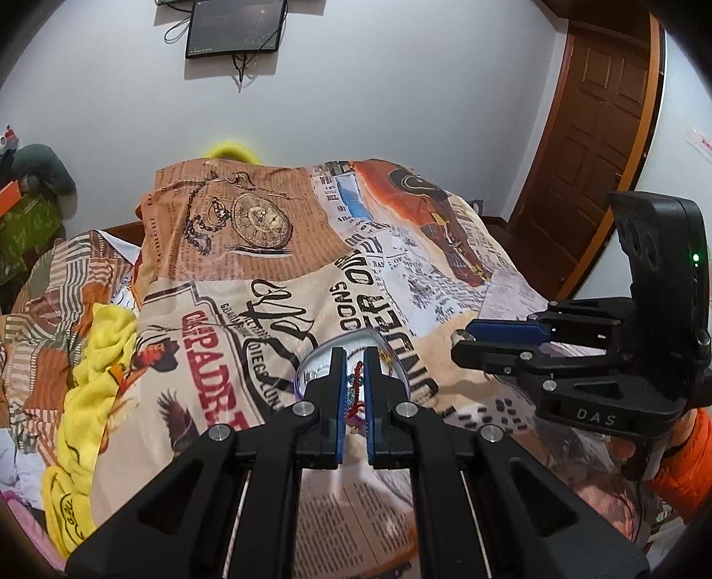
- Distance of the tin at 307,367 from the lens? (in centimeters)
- I'd estimate 22.9 cm.
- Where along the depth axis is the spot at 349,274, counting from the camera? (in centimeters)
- It's 36.0 cm away.
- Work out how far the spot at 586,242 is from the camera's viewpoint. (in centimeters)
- Looks like 133.1 cm.
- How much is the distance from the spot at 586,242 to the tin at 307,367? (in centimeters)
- Roughly 196.1 cm.
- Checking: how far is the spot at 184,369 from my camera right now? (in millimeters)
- Roughly 211 mm.
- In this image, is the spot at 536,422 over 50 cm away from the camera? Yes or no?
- no
